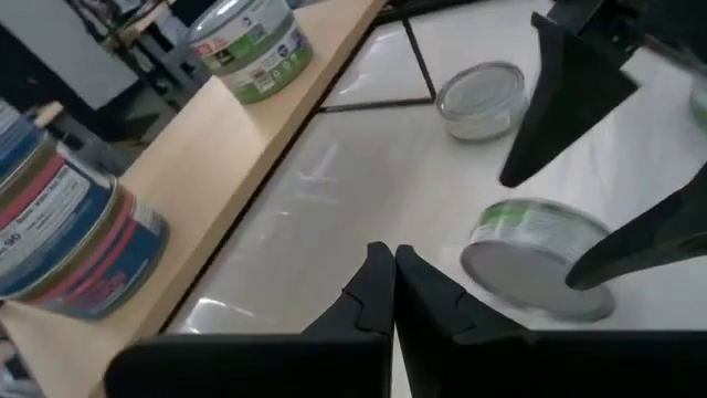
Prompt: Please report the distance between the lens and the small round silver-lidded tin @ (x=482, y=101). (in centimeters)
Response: 35.4

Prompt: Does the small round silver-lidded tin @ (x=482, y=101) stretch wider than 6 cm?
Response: yes

